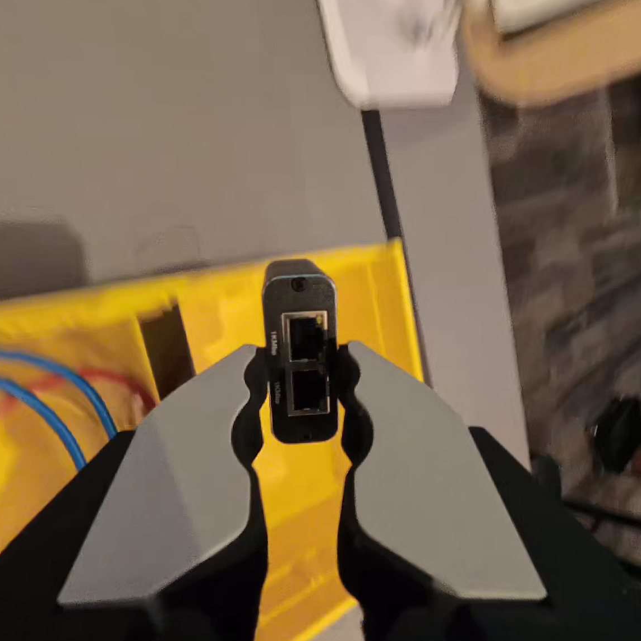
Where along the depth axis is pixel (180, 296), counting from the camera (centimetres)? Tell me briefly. The distance between the lens and pixel (180, 296) is 22.1 cm.
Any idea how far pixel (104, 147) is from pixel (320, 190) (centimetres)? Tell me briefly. The straight-line distance between pixel (104, 147) and pixel (320, 190) is 16.7 cm.
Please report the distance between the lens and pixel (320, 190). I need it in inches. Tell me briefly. Pixel (320, 190) sits 15.4 in from the camera.
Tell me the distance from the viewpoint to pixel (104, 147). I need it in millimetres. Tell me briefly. The z-distance from the camera to pixel (104, 147) is 290 mm.
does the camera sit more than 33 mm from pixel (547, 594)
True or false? True
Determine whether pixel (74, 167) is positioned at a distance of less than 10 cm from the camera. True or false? False
